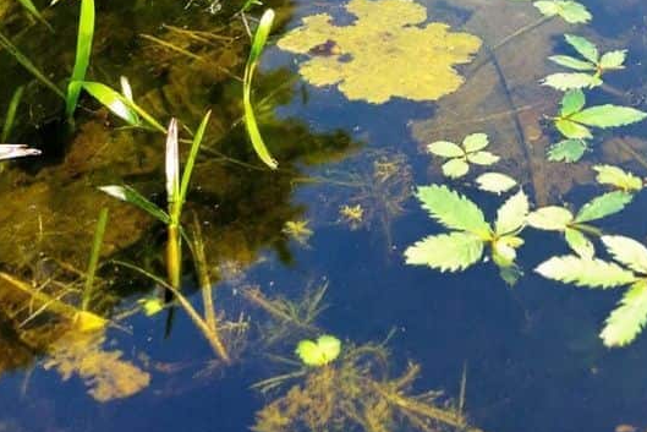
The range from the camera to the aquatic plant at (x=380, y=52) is 108.5 cm.
